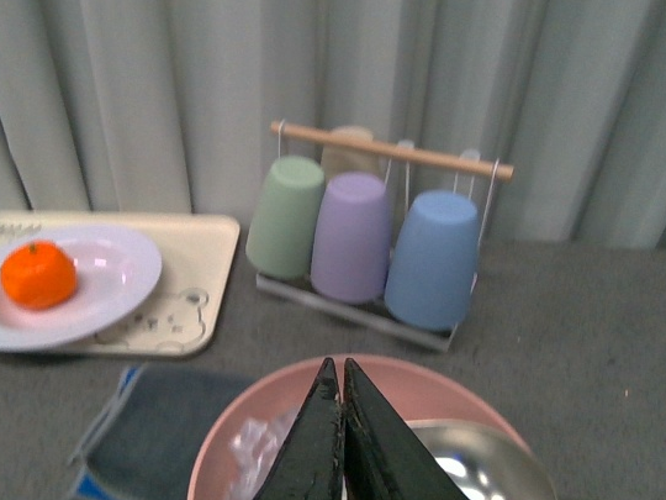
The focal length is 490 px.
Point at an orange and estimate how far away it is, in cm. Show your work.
Location: (36, 273)
Opposite edges: (23, 247), (54, 305)
Apparent size = √((54 - 23)² + (305 - 247)²) = 66 px
Real size ≈ 7.1 cm
Distance from the camera = focal length × real size / apparent size = 490 × 7.1 / 66 = 52.7 cm
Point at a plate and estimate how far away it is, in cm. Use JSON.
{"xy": [116, 259], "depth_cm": 61.9}
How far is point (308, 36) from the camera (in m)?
0.566
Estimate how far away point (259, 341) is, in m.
0.512
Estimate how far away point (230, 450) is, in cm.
31.0
